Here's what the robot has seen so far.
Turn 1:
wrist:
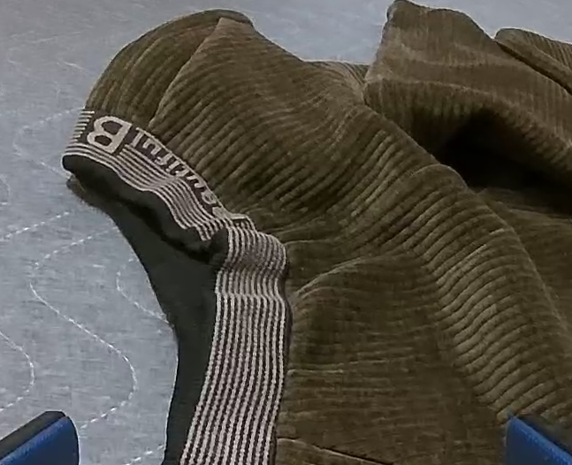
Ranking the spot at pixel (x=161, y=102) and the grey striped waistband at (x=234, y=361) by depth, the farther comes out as the spot at pixel (x=161, y=102).
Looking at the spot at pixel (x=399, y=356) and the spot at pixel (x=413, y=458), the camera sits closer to the spot at pixel (x=413, y=458).
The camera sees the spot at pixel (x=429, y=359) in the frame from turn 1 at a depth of 32.5 centimeters.
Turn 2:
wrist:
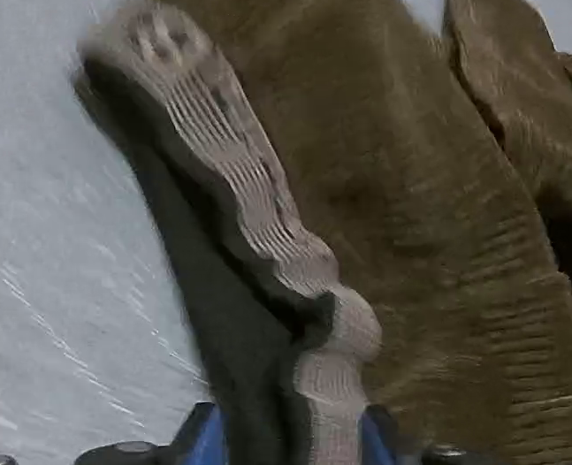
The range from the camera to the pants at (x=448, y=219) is 31.3 centimeters.
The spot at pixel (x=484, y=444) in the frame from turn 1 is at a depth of 28.5 centimeters.
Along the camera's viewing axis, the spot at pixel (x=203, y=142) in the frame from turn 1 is 41.3 centimeters out.
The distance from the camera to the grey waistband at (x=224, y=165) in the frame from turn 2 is 27.7 centimeters.
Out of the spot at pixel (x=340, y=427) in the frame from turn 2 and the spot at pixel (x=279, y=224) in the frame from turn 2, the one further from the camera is the spot at pixel (x=279, y=224) in the frame from turn 2.
